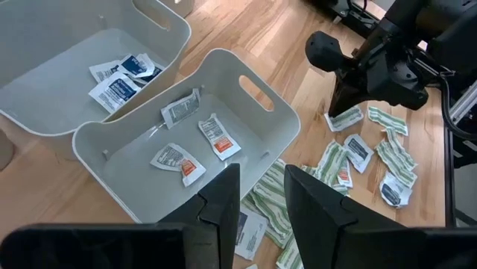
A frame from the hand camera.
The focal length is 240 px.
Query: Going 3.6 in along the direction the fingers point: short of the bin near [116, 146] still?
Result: yes
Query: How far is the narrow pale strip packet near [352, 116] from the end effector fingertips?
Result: Close to 14.7 in.
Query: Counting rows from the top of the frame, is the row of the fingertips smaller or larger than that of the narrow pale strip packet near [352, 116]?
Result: The row number is larger for the fingertips.
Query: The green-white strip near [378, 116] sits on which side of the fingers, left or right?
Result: For the green-white strip near [378, 116], it's right.
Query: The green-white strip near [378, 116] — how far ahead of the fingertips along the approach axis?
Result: About 13.4 in along the axis.
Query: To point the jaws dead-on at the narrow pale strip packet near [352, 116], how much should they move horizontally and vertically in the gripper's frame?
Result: Move the gripper 7.4 in right and 2.2 in down.
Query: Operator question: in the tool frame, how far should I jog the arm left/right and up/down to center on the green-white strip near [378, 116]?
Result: The alignment correction needed for the green-white strip near [378, 116] in gripper coordinates is 9.7 in right and 2.5 in down.
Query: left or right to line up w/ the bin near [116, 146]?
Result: Easy: left.
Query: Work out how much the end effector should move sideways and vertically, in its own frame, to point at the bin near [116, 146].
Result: In the tool frame, pointing the fingers straight at the bin near [116, 146] calls for a shift of 5.7 in left and 1.7 in down.
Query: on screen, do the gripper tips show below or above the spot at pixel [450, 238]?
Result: In the photo, the gripper tips are above the spot at pixel [450, 238].
